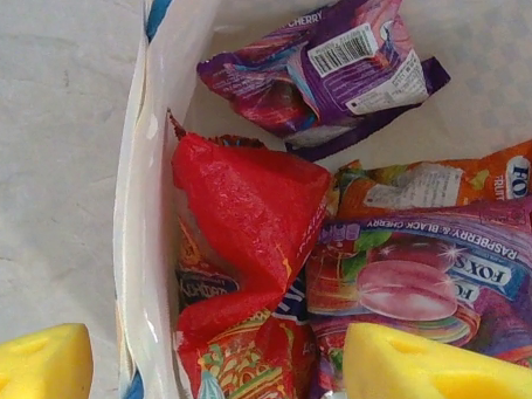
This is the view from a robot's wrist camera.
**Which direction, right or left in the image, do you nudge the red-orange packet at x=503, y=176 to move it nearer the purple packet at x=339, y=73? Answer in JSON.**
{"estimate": "left"}

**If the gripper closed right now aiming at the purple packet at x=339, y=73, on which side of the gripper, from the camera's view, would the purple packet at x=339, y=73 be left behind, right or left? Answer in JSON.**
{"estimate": "right"}

